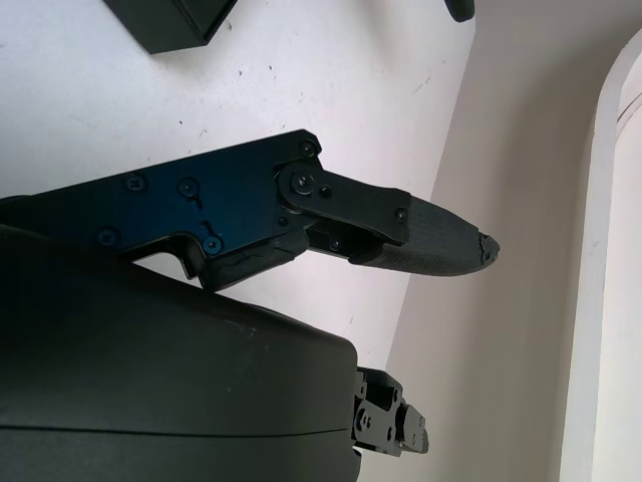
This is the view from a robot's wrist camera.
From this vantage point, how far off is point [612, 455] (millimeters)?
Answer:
608 mm
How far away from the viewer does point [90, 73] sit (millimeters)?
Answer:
165 mm
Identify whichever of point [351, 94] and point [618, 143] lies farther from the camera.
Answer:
point [618, 143]
